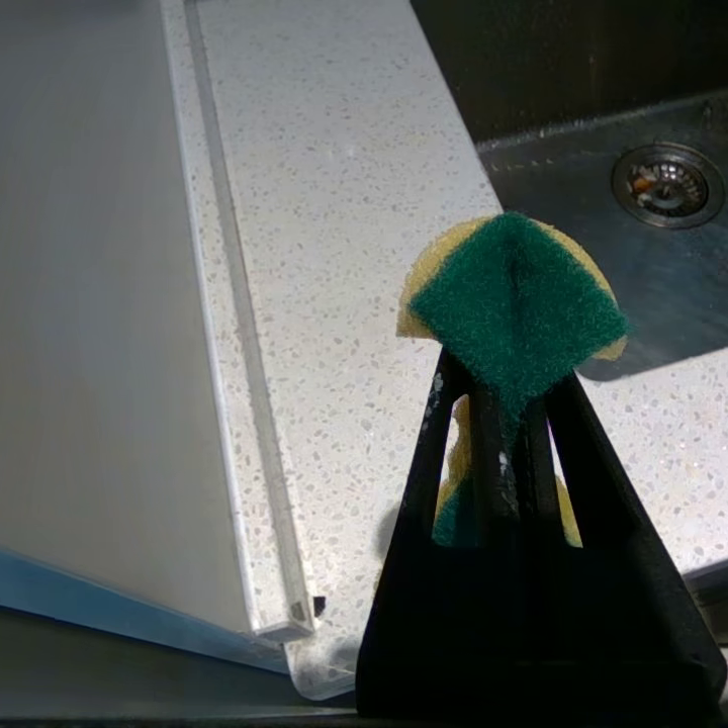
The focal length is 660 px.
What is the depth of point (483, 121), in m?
0.698
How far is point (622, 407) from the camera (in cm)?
33.1
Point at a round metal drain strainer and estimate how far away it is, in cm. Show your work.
Pixel: (669, 190)
Opposite edges: (613, 186), (723, 186)
Size in the image = 723 - 613 = 110 px
Actual size ≈ 11.8 cm
Distance from the camera = focal length · actual size / size in the image = 660 · 11.8 / 110 = 70.8 cm
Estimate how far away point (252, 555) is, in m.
0.281
